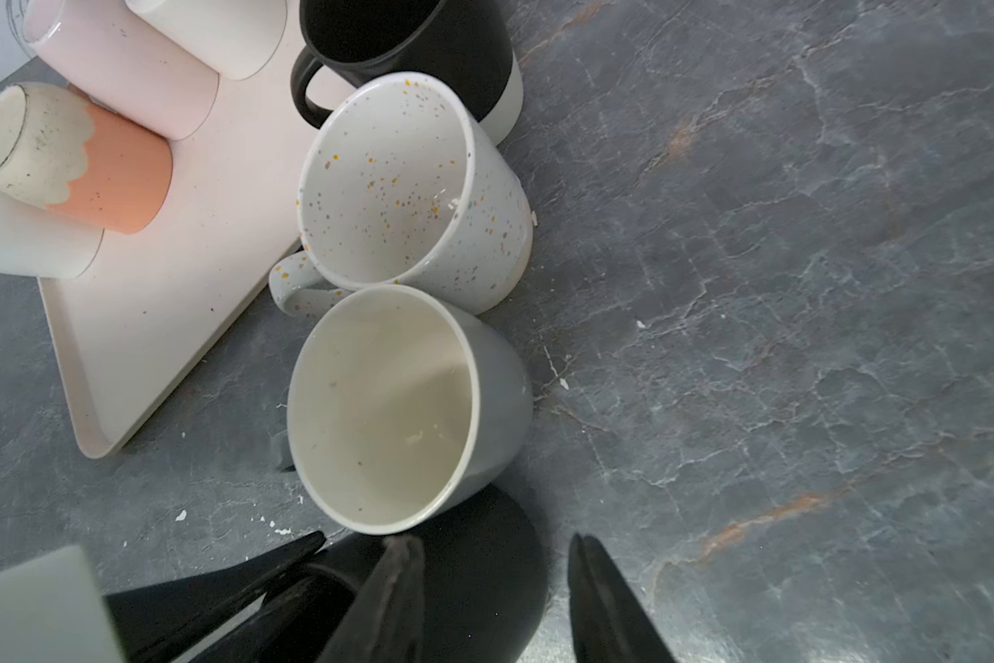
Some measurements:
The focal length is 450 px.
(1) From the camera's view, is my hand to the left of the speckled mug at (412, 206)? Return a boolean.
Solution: False
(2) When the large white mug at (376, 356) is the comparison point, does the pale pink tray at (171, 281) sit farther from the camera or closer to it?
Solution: Farther
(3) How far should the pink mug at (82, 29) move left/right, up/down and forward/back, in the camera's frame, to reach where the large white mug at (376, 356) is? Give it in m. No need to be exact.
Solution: 0.24m right, 0.20m down, 0.12m back
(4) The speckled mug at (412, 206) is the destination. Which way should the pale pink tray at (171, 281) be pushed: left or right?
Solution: Right
